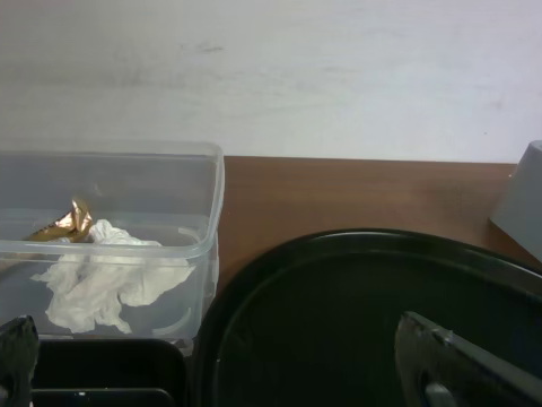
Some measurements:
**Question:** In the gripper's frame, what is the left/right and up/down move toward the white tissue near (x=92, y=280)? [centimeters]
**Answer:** left by 10.7 centimeters; down by 12.0 centimeters

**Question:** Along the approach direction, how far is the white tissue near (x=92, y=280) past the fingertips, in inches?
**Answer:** approximately 6.9 inches

